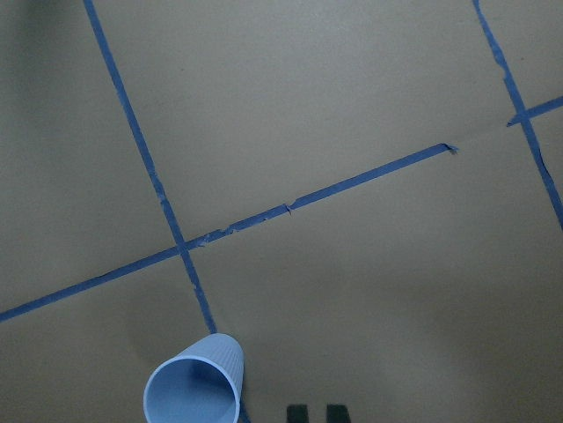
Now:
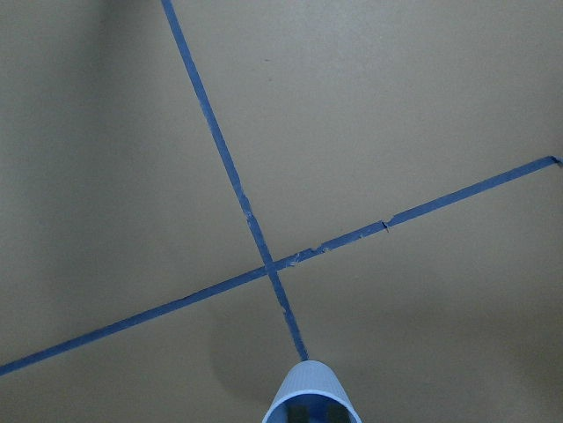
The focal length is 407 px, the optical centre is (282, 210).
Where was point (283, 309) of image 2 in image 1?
[194, 286]
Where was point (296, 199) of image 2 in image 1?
[206, 183]
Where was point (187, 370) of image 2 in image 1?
[105, 343]
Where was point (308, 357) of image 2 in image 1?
[216, 330]
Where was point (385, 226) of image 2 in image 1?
[288, 210]
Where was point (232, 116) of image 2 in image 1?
[147, 104]
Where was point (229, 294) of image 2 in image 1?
[143, 272]
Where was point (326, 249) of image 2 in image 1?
[234, 231]
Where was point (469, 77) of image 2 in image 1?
[369, 69]
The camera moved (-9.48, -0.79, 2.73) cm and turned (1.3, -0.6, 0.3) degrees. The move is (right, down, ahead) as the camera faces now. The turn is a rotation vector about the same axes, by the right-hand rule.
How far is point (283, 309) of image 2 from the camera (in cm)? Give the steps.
In image 1: (194, 286)
Lens distortion: small
Without the rotation = (194, 286) rotated by (-1.3, 0.6, -0.3) degrees = (198, 296)
Parallax in x = 198 - 283 = -85 px
Pixels from centre = 198 - 282 = -84 px
Depth = (focal length * move right - pixels from centre * move ahead) / parallax = (407 * (-9.48) - (-84) * 2.73) / (-85) = (-3858.36 - (-229.32)) / (-85) = -3629.04 / (-85) = 42.7 cm
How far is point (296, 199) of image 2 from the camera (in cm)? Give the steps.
In image 1: (206, 183)
Lens distortion: small
Without the rotation = (206, 183) rotated by (-1.3, 0.6, -0.3) degrees = (210, 193)
Parallax in x = 210 - 296 = -86 px
Pixels from centre = 210 - 282 = -72 px
Depth = (focal length * move right - pixels from centre * move ahead) / parallax = (407 * (-9.48) - (-72) * 2.73) / (-86) = (-3858.36 - (-196.56)) / (-86) = -3661.8 / (-86) = 42.6 cm
